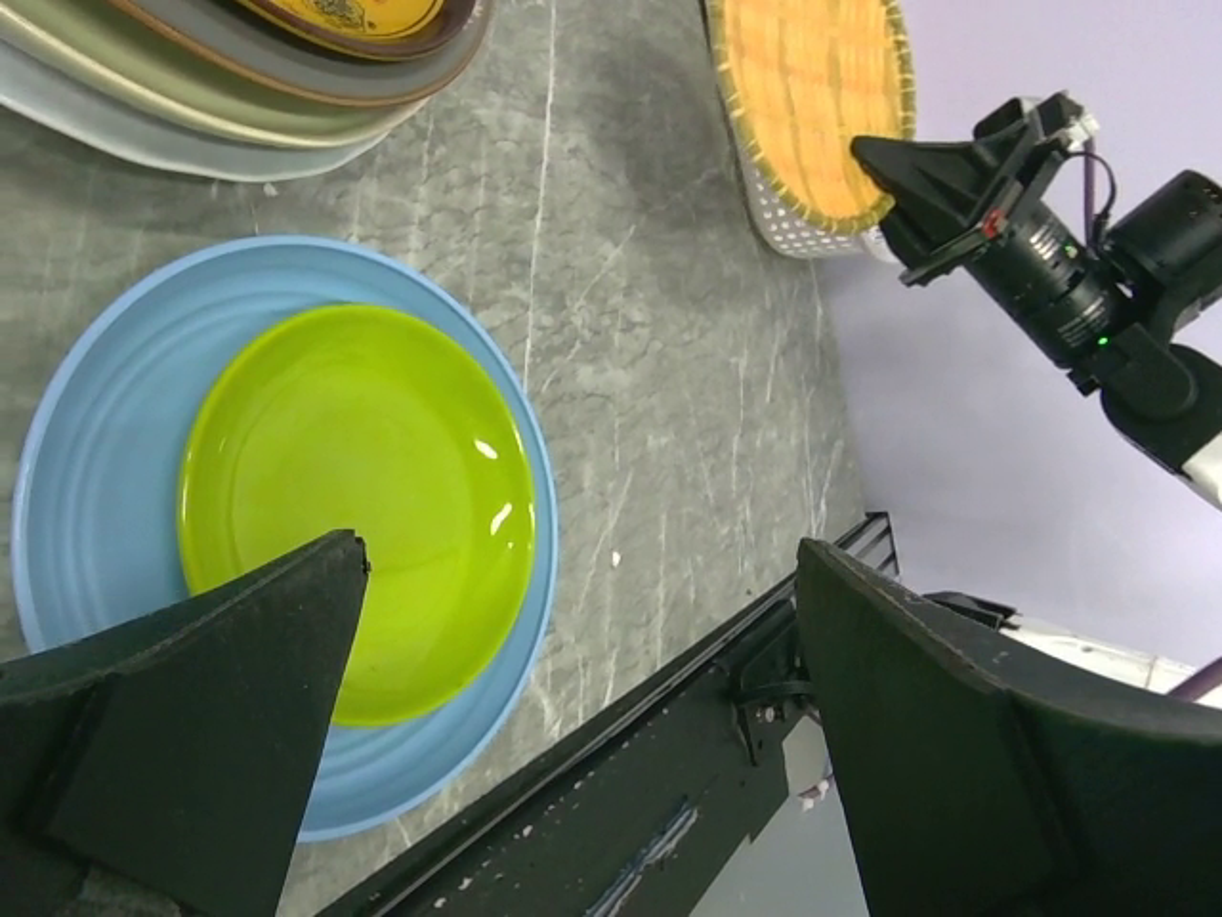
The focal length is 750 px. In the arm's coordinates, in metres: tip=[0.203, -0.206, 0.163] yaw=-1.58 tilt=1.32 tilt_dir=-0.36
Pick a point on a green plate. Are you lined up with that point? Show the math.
Green plate: pixel (354, 419)
Going straight down, the gripper lands at: (206, 587)
Gap right in the picture ≈ 0.038 m
Gap up in the picture ≈ 0.064 m
Picture right, in the arm's axes = (cos(yaw), sin(yaw)) = (cos(-1.58), sin(-1.58)) = (-0.009, -1.000)
Picture up, in the arm's axes = (-sin(yaw), cos(yaw)) = (1.000, -0.009)
Move = gap right × picture right + gap up × picture up = 0.038 × (-0.009, -1.000) + 0.064 × (1.000, -0.009) = (0.064, -0.039) m
Goal = tip + move = (0.203, -0.206) + (0.064, -0.039) = (0.267, -0.245) m
Distance to move = √(0.064² + (-0.039)²) = 0.075 m
Lined up (within 0.02 m)? 0.075 ≥ 0.02, so no
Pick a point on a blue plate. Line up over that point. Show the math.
Blue plate: pixel (96, 545)
Going straight down, the gripper lands at: (206, 587)
Gap right in the picture ≈ -0.036 m
Gap up in the picture ≈ 0.008 m
Picture right, in the arm's axes = (cos(yaw), sin(yaw)) = (cos(-1.58), sin(-1.58)) = (-0.009, -1.000)
Picture up, in the arm's axes = (-sin(yaw), cos(yaw)) = (1.000, -0.009)
Move = gap right × picture right + gap up × picture up = -0.036 × (-0.009, -1.000) + 0.008 × (1.000, -0.009) = (0.008, 0.036) m
Goal = tip + move = (0.203, -0.206) + (0.008, 0.036) = (0.211, -0.170) m
Distance to move = √(0.008² + 0.036²) = 0.037 m
Already lined up (within 0.02 m)? 0.037 ≥ 0.02, so no
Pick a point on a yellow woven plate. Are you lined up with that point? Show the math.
Yellow woven plate: pixel (816, 71)
Going straight down, the gripper lands at: (206, 587)
Gap right in the picture ≈ 0.223 m
Gap up in the picture ≈ 0.296 m
Picture right, in the arm's axes = (cos(yaw), sin(yaw)) = (cos(-1.58), sin(-1.58)) = (-0.009, -1.000)
Picture up, in the arm's axes = (-sin(yaw), cos(yaw)) = (1.000, -0.009)
Move = gap right × picture right + gap up × picture up = 0.223 × (-0.009, -1.000) + 0.296 × (1.000, -0.009) = (0.294, -0.226) m
Goal = tip + move = (0.203, -0.206) + (0.294, -0.226) = (0.497, -0.432) m
Distance to move = √(0.294² + (-0.226)²) = 0.371 m
Lined up (within 0.02 m)? 0.371 ≥ 0.02, so no
